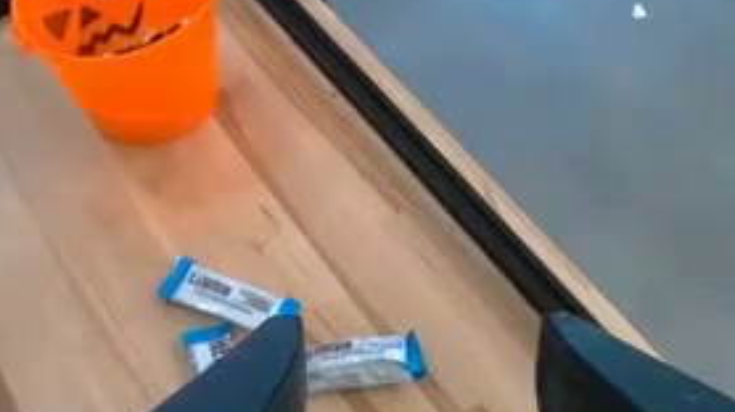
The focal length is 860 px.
### Range to pixel (x=189, y=48) (cm)?
The camera is 59.9 cm from pixel (x=189, y=48).

### Range to pixel (x=226, y=143) (cm)?
The camera is 66.9 cm from pixel (x=226, y=143).

### Range to pixel (x=498, y=38) (cm)?
The camera is 191.1 cm from pixel (x=498, y=38).

### Range to pixel (x=643, y=249) (cm)?
The camera is 160.4 cm from pixel (x=643, y=249).

### Range to pixel (x=289, y=175) (cm)?
The camera is 64.9 cm from pixel (x=289, y=175).

### Range to pixel (x=342, y=64) (cm)?
The camera is 70.0 cm from pixel (x=342, y=64).

### From pixel (x=226, y=143), how far is pixel (x=498, y=38) (cm)?
Best guess: 134.5 cm.

### Tell me the distance between the camera and pixel (x=725, y=35). Give it in cm.
Looks like 189.6 cm.

